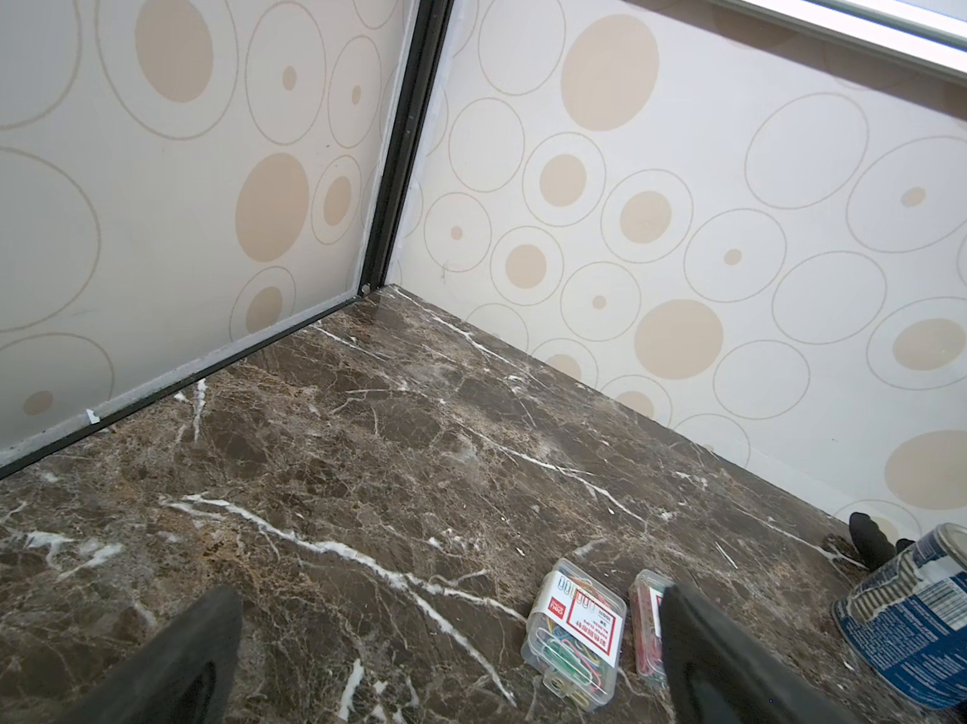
Is the blue-labelled tin can at x=923, y=627 found on the right side of the jaws from the camera's view? Return a boolean.
true
Along the direction of approach, how far does the blue-labelled tin can at x=923, y=627 lie ahead of the tips? No need to be exact.
141 mm
